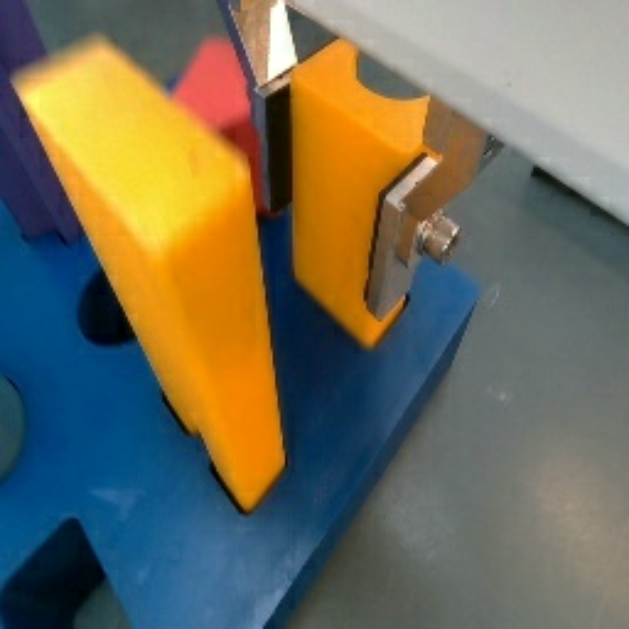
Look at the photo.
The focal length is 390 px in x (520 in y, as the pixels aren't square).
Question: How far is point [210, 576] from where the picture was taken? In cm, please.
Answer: 13 centimetres

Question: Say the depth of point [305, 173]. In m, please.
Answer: 0.15 metres

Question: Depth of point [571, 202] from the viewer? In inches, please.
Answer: 11 inches

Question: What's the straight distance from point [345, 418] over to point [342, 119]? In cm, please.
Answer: 8 centimetres

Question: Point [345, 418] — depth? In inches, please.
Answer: 6 inches

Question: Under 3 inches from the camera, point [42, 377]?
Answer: no

